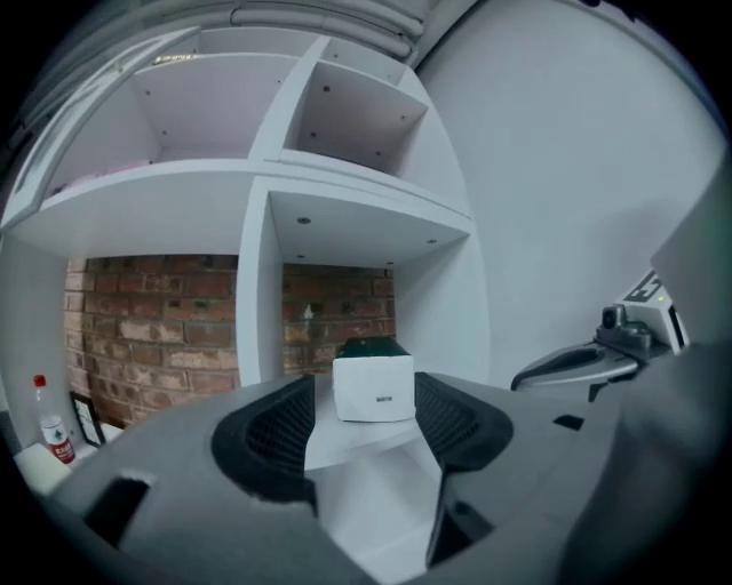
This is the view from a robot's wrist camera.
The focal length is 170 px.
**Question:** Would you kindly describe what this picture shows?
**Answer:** A wide-angle view shows a grey gripper with black pads in front of a small white and dark green box, with white shelving, exposed brickwork and a bottle with a red cap nearby.

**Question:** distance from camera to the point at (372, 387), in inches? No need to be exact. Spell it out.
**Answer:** six inches

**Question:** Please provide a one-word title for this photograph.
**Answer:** Gripper

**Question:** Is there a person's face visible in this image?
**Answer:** No, there is not.

